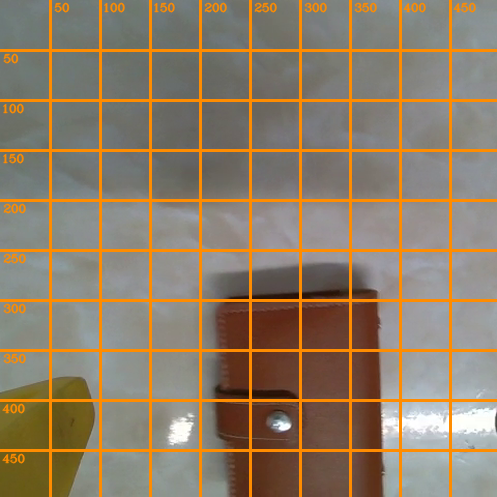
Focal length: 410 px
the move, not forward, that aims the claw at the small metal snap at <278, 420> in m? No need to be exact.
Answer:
0.01 m to the left, then 0.07 m down.
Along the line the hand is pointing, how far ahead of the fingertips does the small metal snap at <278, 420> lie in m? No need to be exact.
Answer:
0.06 m.
